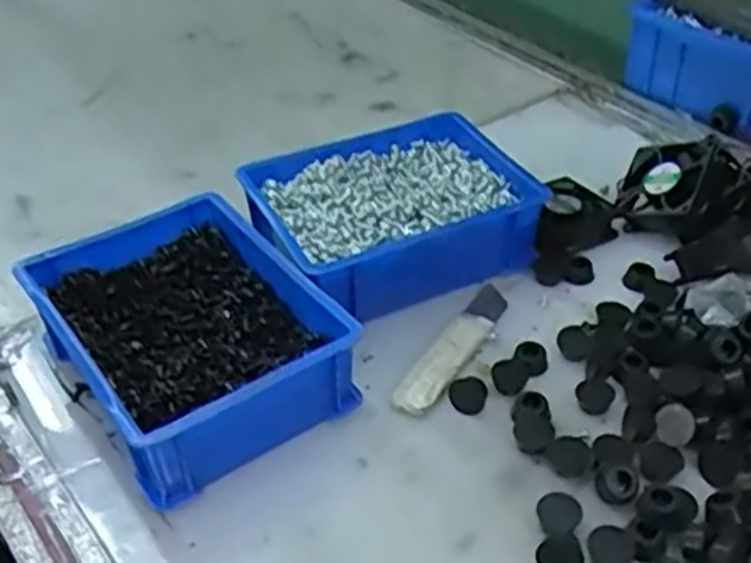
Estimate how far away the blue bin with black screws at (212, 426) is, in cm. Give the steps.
Edge pixels: (131, 221), (259, 456)
Physical size across the view ≈ 17.4 cm
Size in the image = √((259 - 131)² + (456 - 221)²) = 268 px
Focal length ≈ 850 px
Depth = focal length × physical size / size in the image = 850 × 17.4 / 268 = 55.2 cm
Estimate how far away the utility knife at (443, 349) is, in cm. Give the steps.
Edge pixels: (499, 291), (403, 411)
Physical size across the view ≈ 10.6 cm
Size in the image = √((499 - 403)² + (411 - 291)²) = 154 px
Depth = focal length × physical size / size in the image = 850 × 10.6 / 154 = 58.5 cm
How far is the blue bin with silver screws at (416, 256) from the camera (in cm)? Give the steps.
Edge pixels: (286, 256), (532, 174)
Physical size across the view ≈ 19.8 cm
Size in the image = √((532 - 286)² + (256 - 174)²) = 259 px
Depth = focal length × physical size / size in the image = 850 × 19.8 / 259 = 65.0 cm
